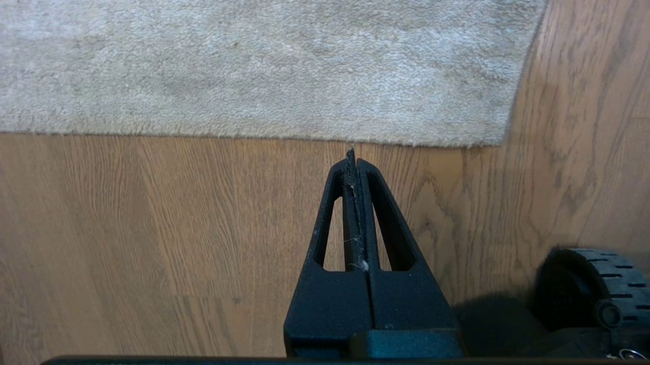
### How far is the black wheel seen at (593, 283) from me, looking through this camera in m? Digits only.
0.400

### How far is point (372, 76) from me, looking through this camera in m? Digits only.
0.384

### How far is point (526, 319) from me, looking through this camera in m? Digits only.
0.481

